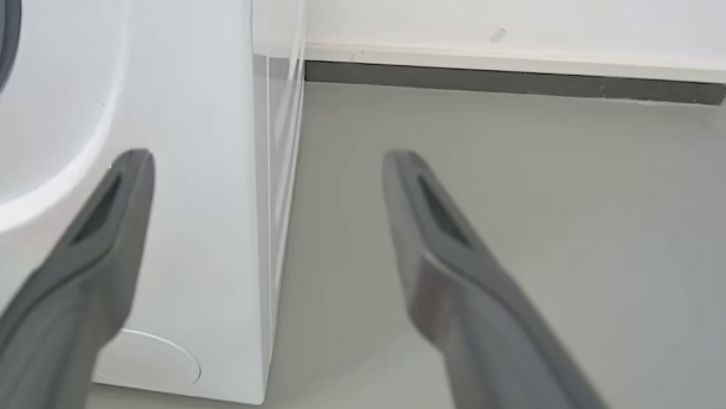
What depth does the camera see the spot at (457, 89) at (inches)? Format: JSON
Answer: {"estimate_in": 39.4}
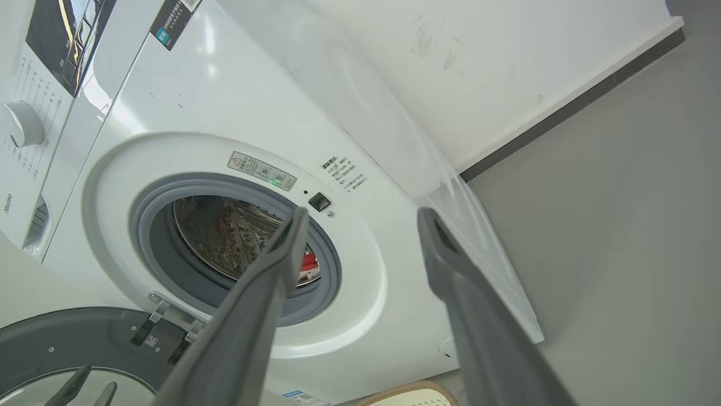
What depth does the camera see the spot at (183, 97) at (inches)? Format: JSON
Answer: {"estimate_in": 11.0}
